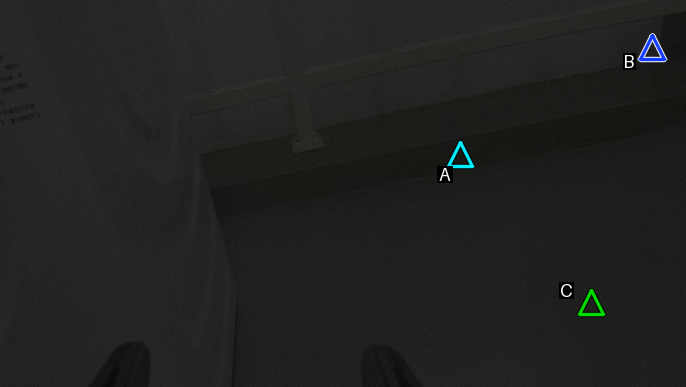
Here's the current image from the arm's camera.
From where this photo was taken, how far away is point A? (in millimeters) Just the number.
1304
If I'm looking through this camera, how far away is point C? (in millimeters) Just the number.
834
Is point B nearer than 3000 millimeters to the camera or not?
yep
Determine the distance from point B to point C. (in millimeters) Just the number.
967
